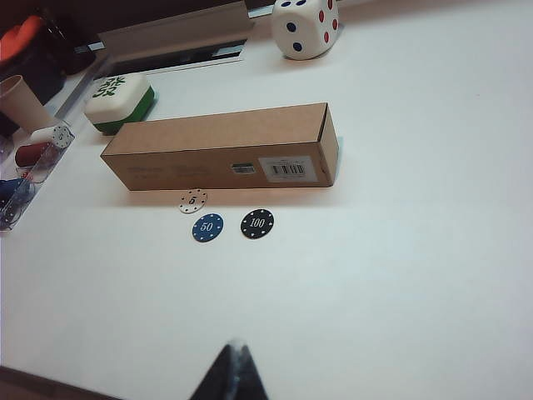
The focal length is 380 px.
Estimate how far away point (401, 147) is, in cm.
42.6
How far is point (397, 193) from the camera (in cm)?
38.8
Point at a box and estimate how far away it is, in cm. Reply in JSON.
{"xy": [272, 147], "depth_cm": 39.8}
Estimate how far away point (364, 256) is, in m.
0.355
